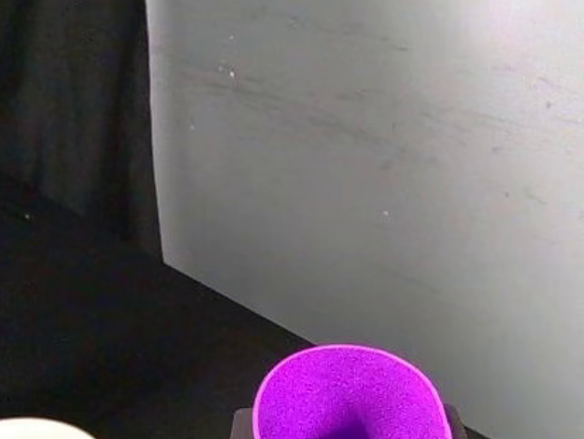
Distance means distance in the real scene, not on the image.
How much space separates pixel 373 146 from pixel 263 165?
8.46 inches

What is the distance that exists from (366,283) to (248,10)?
0.469 m

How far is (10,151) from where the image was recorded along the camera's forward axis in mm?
955

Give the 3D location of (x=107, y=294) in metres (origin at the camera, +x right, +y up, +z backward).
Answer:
(-0.203, -0.083, -0.617)

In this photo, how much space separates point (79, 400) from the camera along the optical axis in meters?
0.482

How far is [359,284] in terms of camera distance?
35.26 inches

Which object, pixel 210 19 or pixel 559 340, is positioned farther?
pixel 210 19

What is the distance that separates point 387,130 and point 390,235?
0.157m

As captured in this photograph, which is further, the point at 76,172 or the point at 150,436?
the point at 76,172

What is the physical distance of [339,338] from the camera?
0.956 metres

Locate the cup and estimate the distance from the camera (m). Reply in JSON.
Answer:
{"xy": [350, 428], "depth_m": 0.162}

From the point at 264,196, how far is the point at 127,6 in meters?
0.379

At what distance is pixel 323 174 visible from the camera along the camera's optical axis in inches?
34.49

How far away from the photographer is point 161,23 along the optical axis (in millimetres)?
993

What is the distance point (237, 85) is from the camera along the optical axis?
93.1cm

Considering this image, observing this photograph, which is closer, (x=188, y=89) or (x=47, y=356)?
(x=47, y=356)

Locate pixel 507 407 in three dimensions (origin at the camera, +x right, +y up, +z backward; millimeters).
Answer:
(315, -274, -798)

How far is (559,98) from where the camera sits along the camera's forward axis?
2.120 ft
